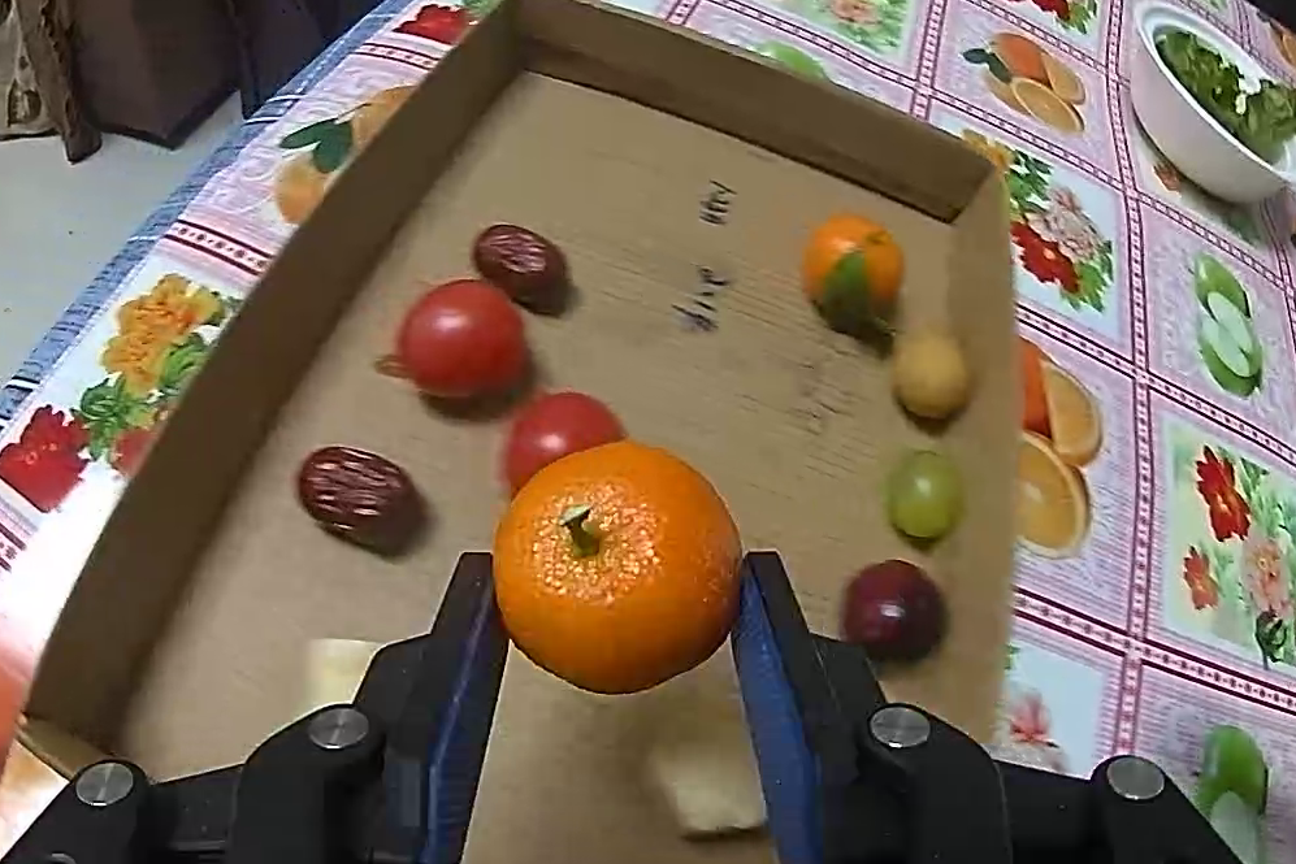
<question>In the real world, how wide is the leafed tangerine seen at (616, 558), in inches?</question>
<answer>1.4</answer>
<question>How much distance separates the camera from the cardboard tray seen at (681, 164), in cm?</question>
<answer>29.6</answer>
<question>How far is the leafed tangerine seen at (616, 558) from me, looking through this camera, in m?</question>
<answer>0.103</answer>
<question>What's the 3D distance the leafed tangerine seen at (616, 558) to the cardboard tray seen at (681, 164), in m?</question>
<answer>0.220</answer>
